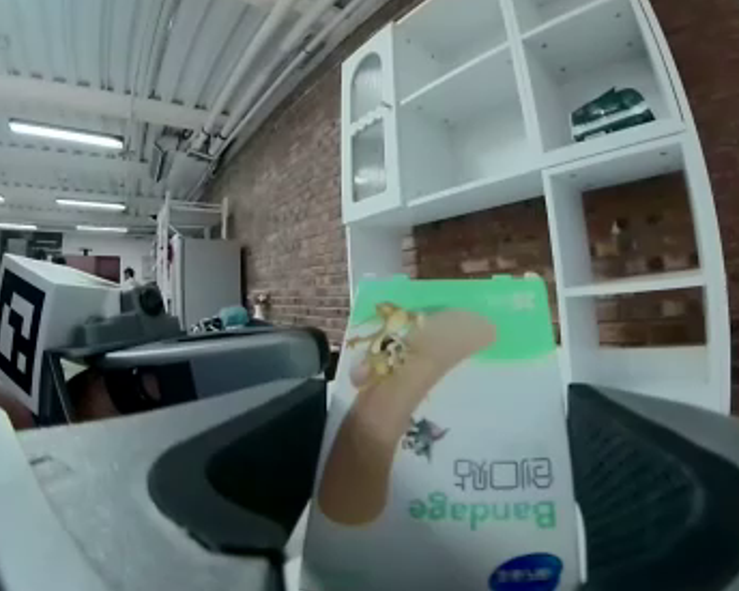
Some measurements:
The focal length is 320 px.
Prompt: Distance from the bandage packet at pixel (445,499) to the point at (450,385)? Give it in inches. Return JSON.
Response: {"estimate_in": 1.2}

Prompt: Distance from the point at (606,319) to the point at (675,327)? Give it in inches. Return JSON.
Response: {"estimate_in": 7.6}

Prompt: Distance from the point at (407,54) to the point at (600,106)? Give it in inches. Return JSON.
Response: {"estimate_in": 29.7}

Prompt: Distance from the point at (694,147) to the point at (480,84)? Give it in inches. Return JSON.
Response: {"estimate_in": 24.8}

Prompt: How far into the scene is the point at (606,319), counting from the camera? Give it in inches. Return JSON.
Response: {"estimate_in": 30.9}

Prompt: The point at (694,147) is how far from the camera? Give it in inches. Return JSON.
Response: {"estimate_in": 13.4}

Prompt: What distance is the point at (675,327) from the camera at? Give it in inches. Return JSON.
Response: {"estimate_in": 24.9}

